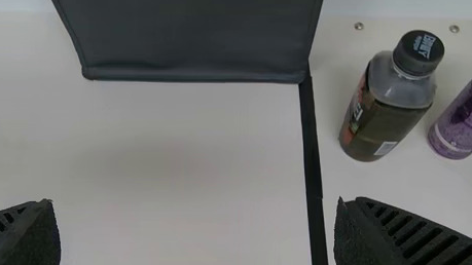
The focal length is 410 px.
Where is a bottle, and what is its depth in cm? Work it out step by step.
Position in the image: (395, 91)
Edges: (361, 80), (425, 112)
Apparent span = sqrt((425 - 361)^2 + (112 - 80)^2) = 72 px
Physical span ≈ 6.9 cm
Distance from the camera = focal length * physical span / apparent span = 410 * 6.9 / 72 = 39.3 cm
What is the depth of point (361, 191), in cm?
48.0
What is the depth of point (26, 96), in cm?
52.9
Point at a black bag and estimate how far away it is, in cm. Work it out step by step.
Position in the image: (153, 9)
Edges: (58, 10), (319, 10)
Apparent span = 319 - 58 = 261 px
Physical span ≈ 29.3 cm
Distance from the camera = focal length * physical span / apparent span = 410 * 29.3 / 261 = 46.0 cm
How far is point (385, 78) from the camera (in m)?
0.384
